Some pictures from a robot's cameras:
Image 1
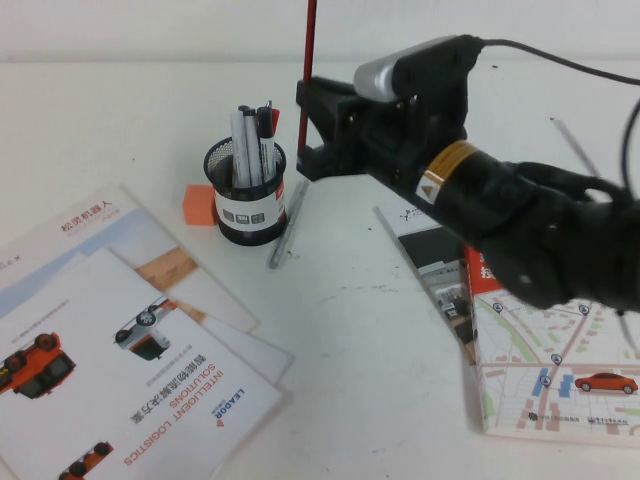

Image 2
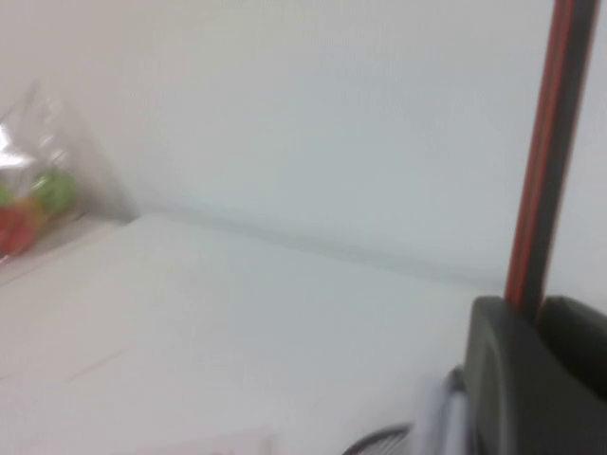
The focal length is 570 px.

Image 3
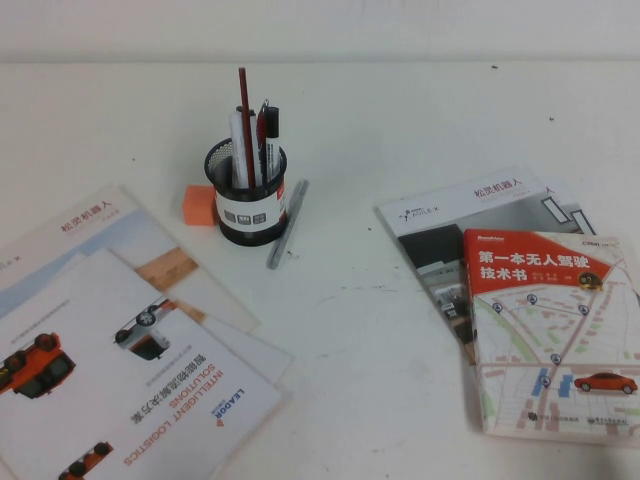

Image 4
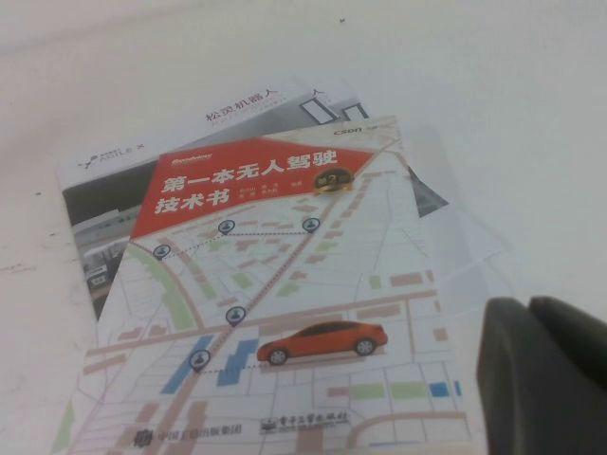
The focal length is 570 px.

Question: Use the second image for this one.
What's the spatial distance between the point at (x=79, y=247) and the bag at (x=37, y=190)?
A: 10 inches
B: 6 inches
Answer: B

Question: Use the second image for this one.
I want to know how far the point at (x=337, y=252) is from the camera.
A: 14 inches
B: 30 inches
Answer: B

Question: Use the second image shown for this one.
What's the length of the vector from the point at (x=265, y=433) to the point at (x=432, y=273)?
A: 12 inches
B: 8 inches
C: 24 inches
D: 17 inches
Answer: A

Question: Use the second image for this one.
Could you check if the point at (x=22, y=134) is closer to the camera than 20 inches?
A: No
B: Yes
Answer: A

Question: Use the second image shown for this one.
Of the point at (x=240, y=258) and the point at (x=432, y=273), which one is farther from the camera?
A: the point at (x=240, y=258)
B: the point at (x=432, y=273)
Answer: A

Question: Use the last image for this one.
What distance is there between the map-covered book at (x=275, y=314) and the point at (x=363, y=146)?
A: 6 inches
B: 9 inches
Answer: A

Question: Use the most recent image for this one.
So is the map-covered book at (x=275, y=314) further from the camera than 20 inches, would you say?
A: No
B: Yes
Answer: A

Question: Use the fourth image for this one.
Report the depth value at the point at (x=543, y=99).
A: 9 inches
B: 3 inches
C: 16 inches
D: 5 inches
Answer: C

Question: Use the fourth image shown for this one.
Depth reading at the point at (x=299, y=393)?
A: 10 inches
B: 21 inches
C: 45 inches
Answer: A

